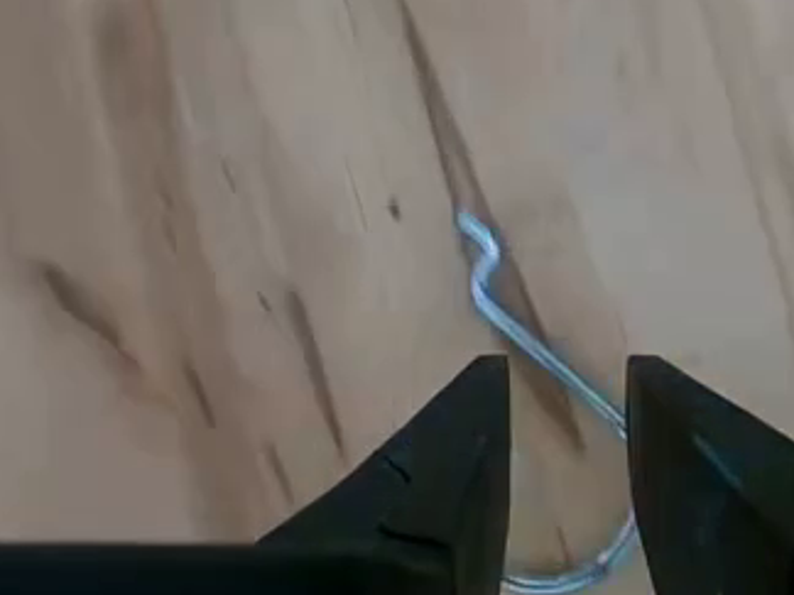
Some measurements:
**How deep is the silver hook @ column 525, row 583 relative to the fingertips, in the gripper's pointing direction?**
2.2cm

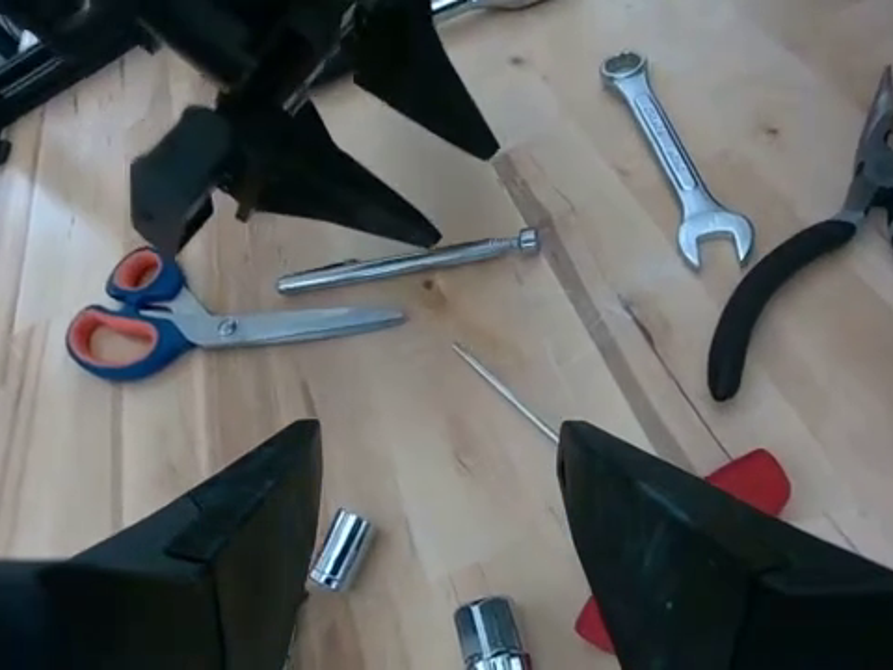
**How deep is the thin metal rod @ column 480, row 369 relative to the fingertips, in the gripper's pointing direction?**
12.5cm

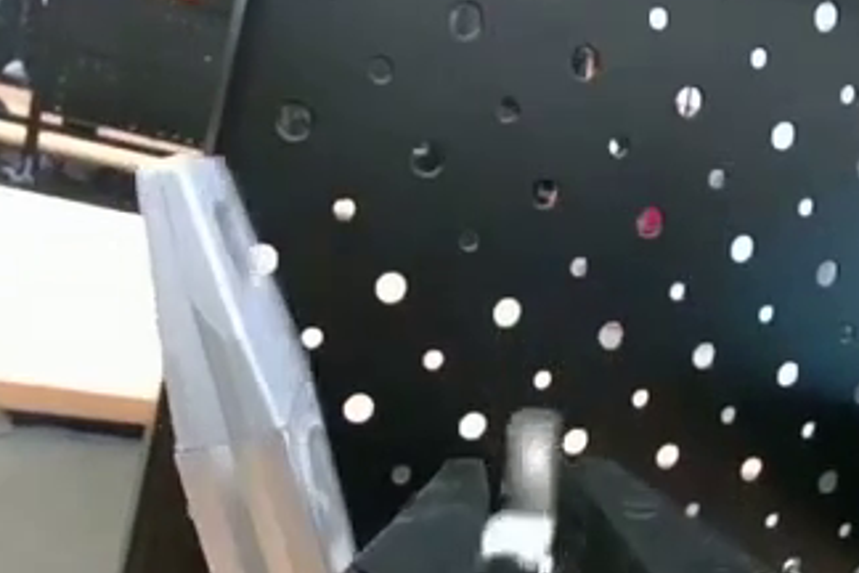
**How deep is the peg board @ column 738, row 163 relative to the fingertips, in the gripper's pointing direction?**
9.0cm

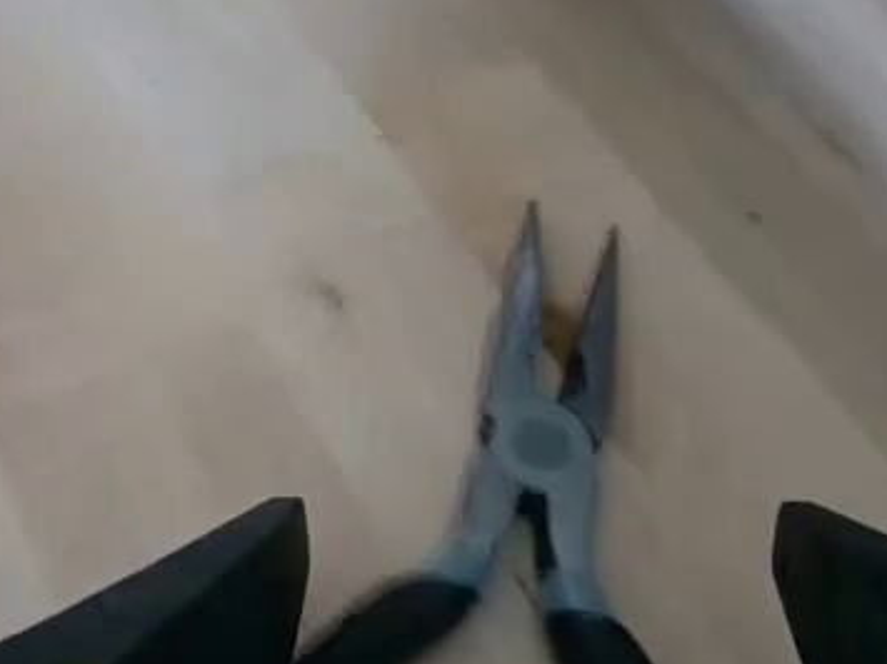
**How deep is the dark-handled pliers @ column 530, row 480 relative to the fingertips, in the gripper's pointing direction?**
1.3cm

